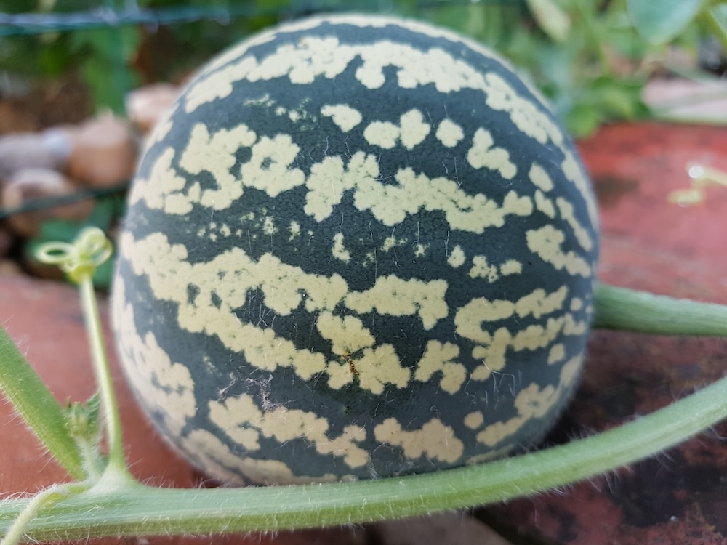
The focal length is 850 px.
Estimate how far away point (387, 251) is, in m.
0.18
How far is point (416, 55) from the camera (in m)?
0.20
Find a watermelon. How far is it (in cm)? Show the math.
Position in the image: (355, 258)
Endpoints: (126, 374), (573, 149)
Apparent size = sqrt((573 - 126)^2 + (374 - 149)^2) = 500 px
Actual size: about 11.0 cm
Distance = focal length * actual size / apparent size = 850 * 11.0 / 500 = 18.7 cm
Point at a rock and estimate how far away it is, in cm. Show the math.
Position in the image: (103, 152)
Endpoints: (85, 184), (121, 119)
Apparent size = sqrt((121 - 85)^2 + (184 - 119)^2) = 74 px
Actual size: about 3.4 cm
Distance = focal length * actual size / apparent size = 850 * 3.4 / 74 = 39.1 cm
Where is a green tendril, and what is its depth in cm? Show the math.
Position in the image: (78, 253)
Endpoints: (38, 260), (112, 246)
Apparent size = sqrt((112 - 38)^2 + (260 - 246)^2) = 75 px
Actual size: about 2.0 cm
Distance = focal length * actual size / apparent size = 850 * 2.0 / 75 = 22.7 cm
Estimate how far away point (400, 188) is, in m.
0.18
